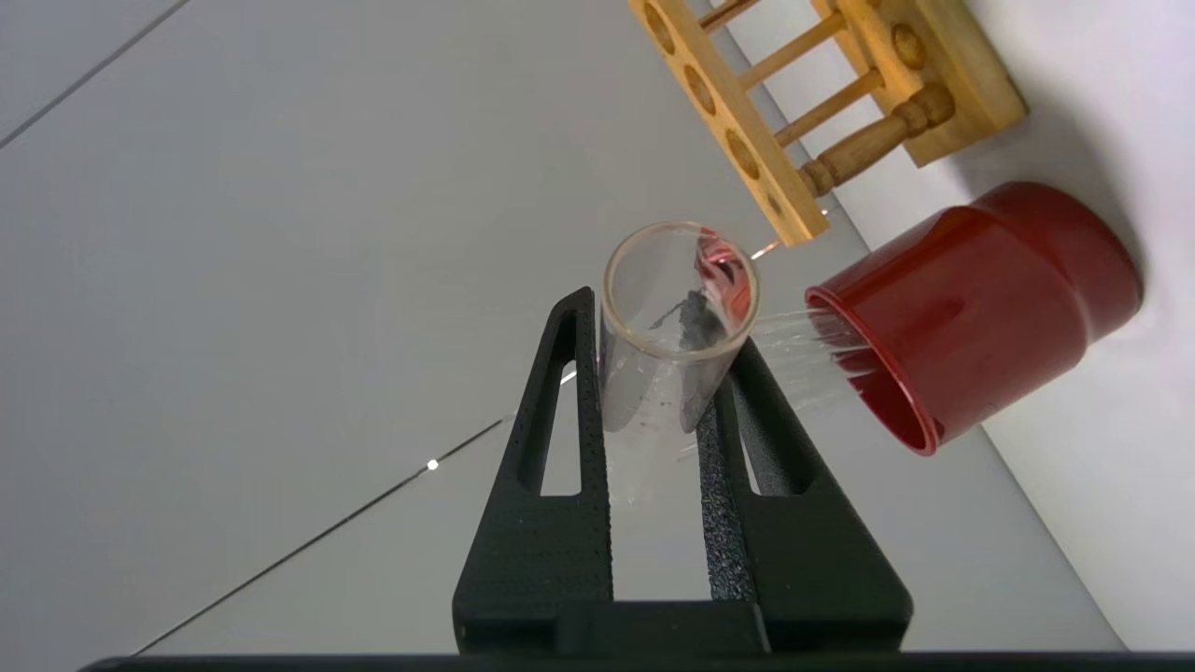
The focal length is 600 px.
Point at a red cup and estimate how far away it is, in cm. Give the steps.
Position in the image: (972, 308)
Opposite edges: (926, 219), (1032, 391)
Span in pixels = sqrt((1032 - 926)^2 + (391 - 219)^2) = 202 px
Physical span ≈ 7.5 cm
Depth = focal length * physical span / span in pixels = 600 * 7.5 / 202 = 22.3 cm
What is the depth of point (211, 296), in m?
0.471
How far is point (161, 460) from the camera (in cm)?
48.6
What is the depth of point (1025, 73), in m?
0.203
